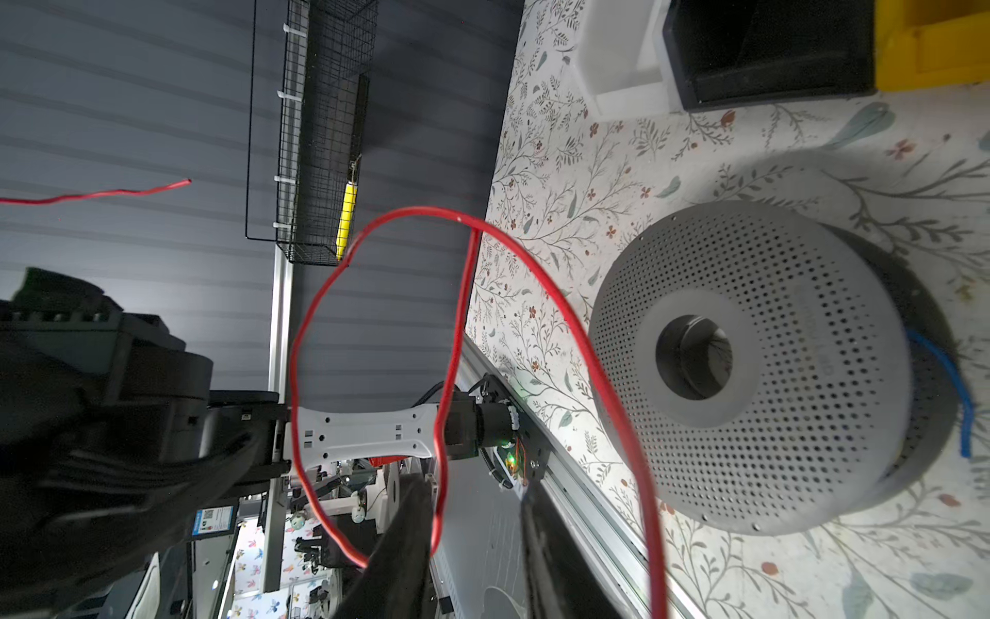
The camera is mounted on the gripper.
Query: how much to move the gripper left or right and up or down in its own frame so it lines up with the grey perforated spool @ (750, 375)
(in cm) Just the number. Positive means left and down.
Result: -16.4, 4.1
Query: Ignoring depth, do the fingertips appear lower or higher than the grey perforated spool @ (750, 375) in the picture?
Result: lower
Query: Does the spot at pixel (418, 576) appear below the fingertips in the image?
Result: yes
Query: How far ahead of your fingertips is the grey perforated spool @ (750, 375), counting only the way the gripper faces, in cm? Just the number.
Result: 10.2
